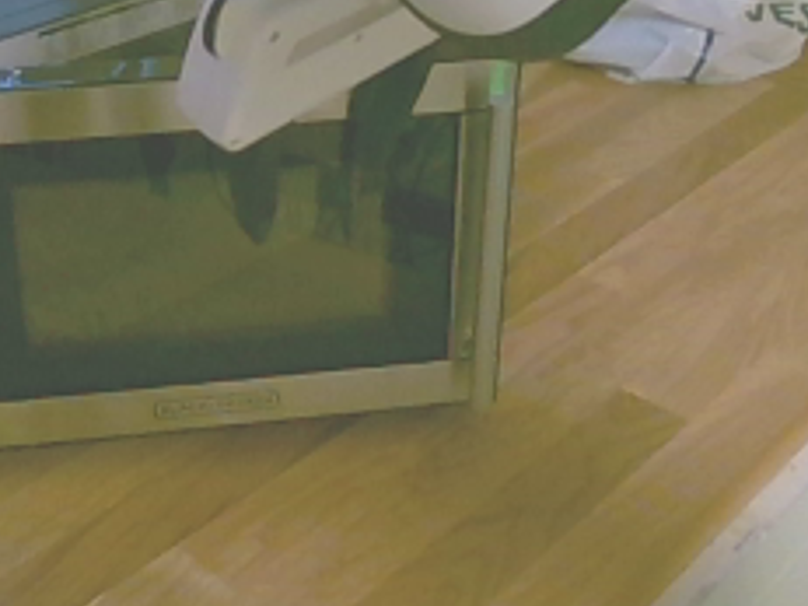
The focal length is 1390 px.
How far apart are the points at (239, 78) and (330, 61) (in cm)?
5.9
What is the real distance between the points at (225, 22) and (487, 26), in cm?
14.6
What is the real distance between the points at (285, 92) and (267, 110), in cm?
1.1
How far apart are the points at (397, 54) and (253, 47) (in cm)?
11.7
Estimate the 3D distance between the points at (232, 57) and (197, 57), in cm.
2.1
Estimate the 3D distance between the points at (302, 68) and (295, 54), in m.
0.009
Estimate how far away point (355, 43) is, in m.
0.62
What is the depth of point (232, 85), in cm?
57.6
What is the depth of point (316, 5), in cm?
57.8
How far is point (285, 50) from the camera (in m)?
0.58
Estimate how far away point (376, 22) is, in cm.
62.6
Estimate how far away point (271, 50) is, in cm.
57.2
